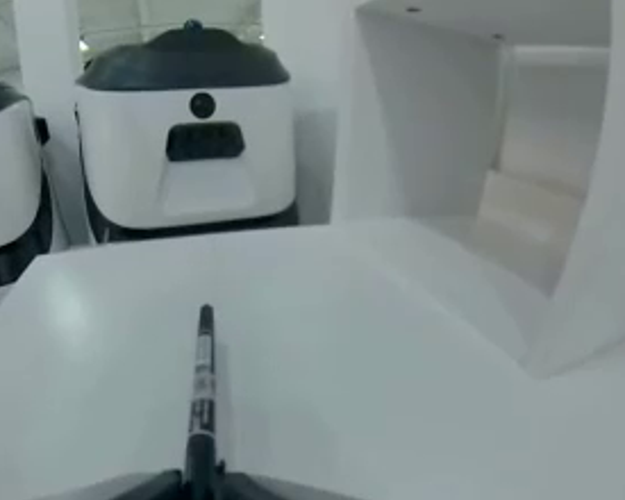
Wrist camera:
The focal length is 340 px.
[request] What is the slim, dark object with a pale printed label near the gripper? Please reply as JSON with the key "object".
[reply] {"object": "pen or marker"}
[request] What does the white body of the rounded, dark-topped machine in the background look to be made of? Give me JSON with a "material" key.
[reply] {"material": "plastic"}
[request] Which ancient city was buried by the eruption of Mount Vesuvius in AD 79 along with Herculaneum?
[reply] Pompeii was buried along with Herculaneum in that eruption.
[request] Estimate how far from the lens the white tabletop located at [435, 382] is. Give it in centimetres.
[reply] 18.8 centimeters
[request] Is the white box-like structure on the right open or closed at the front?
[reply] It is open at the front, so you can see inside it.
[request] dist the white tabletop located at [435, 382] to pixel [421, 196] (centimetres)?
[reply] 30.9 centimeters
